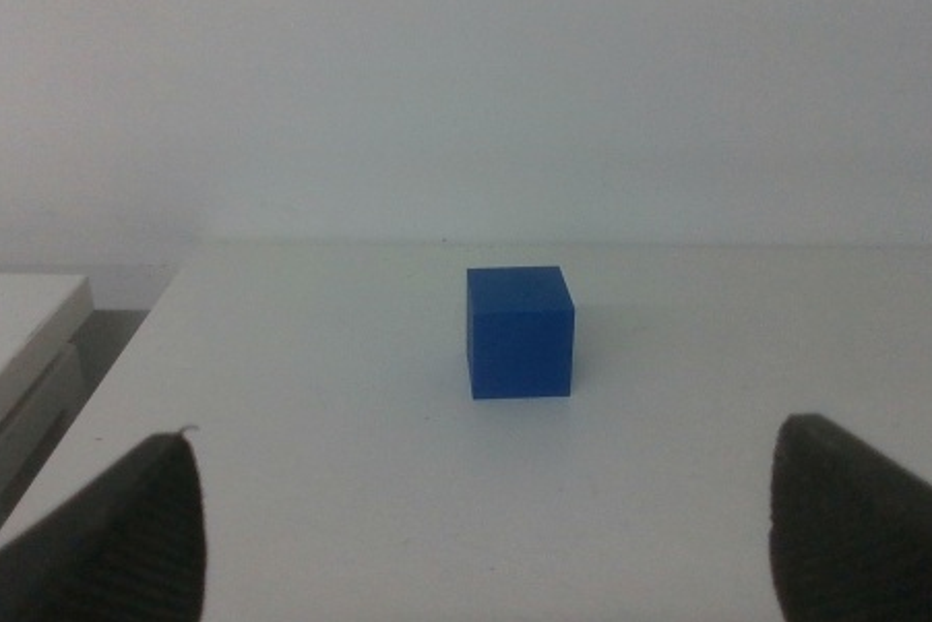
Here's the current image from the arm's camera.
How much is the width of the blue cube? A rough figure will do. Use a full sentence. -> To fit around the blue cube, the fingers should spread 51 millimetres.
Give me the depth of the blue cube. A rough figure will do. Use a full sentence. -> From the lens, the blue cube is about 449 millimetres away.
